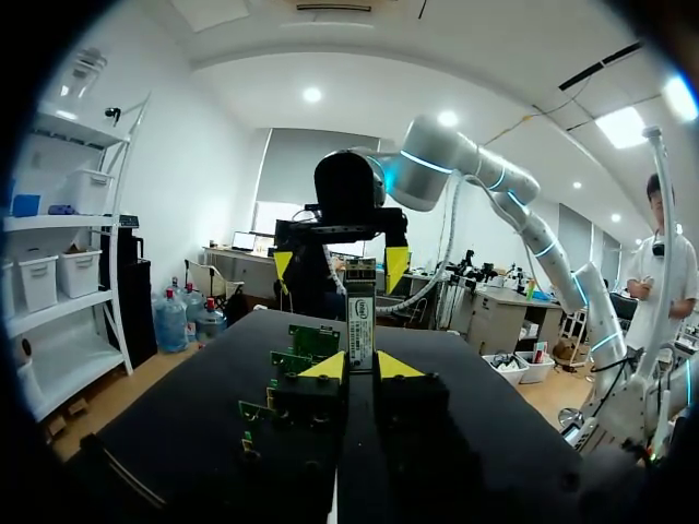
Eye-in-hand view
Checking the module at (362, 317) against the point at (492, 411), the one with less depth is the module at (362, 317).
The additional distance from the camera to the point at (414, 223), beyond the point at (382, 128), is 0.44 m.
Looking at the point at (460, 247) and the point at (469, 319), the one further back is the point at (460, 247).
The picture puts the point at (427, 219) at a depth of 3.01 m.
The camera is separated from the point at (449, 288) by 2.56 m.
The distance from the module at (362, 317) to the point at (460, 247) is 3.23 m.
